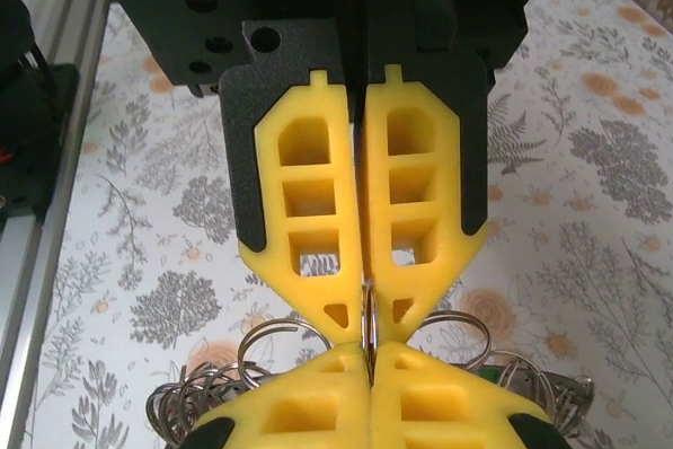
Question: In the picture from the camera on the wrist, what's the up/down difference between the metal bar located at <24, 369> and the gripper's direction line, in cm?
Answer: Down: 15.3 cm.

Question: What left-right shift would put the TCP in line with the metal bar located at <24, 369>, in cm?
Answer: Left: 22.5 cm.

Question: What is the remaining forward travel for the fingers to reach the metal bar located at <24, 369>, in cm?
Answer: 14.5 cm.

